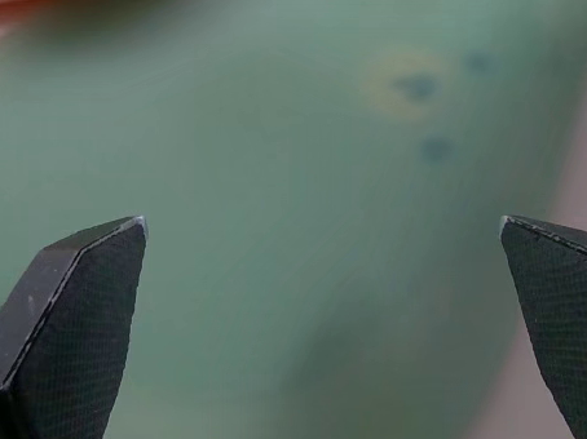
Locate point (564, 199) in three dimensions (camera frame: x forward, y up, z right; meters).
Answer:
(0.164, 0.006, 0.086)

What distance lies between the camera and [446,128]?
17.7 cm

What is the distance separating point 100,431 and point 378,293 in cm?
8.1

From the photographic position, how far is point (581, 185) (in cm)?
16.8

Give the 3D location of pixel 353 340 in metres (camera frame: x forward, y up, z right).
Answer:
(0.131, -0.030, 0.015)

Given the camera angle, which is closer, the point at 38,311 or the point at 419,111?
the point at 38,311

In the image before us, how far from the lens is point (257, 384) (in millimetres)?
120

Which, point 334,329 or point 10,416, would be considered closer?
point 10,416

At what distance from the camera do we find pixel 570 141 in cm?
17.9

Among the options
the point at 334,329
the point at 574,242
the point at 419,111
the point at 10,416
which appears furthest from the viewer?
the point at 419,111

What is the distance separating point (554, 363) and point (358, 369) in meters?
0.05

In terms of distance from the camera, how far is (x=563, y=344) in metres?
0.09

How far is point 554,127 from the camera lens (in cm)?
18.2

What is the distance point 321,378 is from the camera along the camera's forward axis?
0.407 feet

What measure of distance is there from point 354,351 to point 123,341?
0.06 meters

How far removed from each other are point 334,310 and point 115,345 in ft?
0.21

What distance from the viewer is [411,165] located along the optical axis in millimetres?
167

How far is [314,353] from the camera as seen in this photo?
12.8 cm

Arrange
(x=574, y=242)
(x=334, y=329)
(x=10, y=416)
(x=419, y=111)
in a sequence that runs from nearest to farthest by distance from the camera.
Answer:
(x=10, y=416)
(x=574, y=242)
(x=334, y=329)
(x=419, y=111)

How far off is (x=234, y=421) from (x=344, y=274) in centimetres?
4.8

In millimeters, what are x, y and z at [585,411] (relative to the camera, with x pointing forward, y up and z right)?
(79, -29, 44)

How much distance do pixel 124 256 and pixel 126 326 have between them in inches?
0.48
